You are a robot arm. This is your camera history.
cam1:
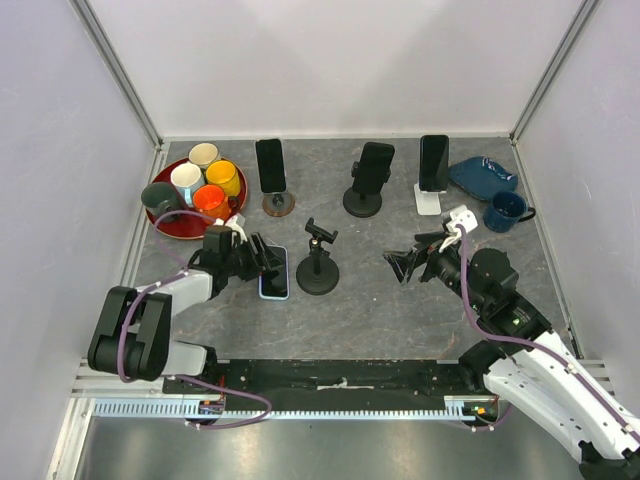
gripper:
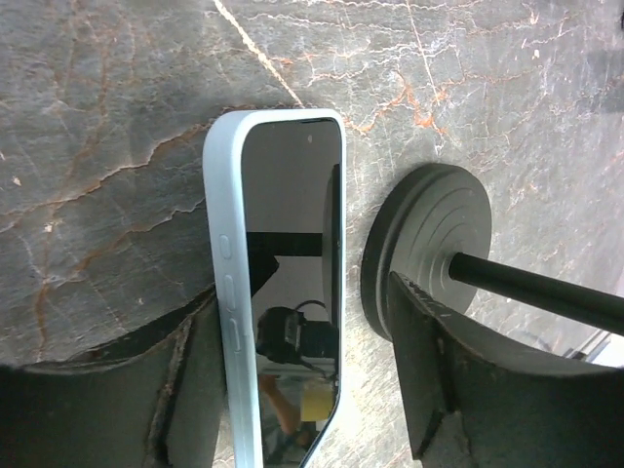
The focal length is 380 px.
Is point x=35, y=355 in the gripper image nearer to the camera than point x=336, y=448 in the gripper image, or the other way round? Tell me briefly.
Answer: Looks like point x=35, y=355 in the gripper image.
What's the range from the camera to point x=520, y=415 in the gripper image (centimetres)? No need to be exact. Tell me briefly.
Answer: About 5 cm from the camera.
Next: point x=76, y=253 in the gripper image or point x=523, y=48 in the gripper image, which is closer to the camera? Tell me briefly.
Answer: Should be point x=76, y=253 in the gripper image.
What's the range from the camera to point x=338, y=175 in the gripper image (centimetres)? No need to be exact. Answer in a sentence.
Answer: That's 16 cm.
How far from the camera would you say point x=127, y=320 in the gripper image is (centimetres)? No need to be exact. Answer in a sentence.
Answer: I'd estimate 13 cm.
